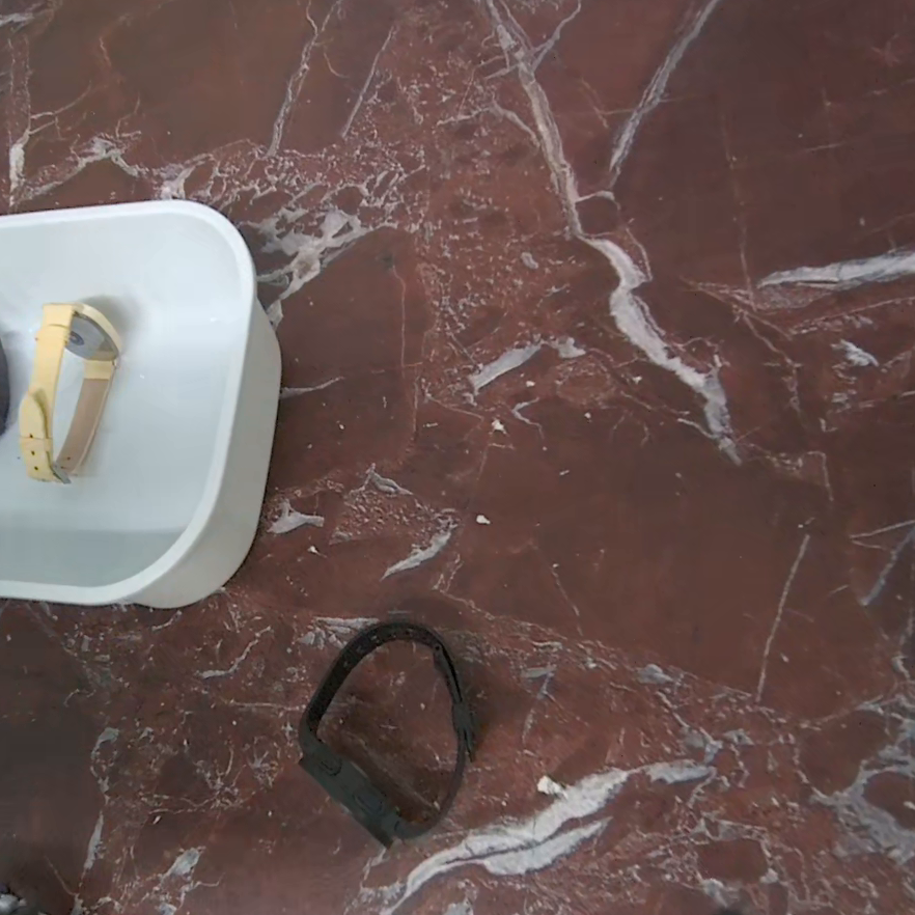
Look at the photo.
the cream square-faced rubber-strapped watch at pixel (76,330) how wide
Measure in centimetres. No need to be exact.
4 cm
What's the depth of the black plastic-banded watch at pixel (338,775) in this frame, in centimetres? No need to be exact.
26 cm
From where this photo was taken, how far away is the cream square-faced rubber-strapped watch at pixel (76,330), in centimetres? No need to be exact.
34 cm
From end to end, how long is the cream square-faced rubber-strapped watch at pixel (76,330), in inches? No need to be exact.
3 in
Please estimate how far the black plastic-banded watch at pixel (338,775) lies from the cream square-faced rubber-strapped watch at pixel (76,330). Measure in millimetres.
231 mm
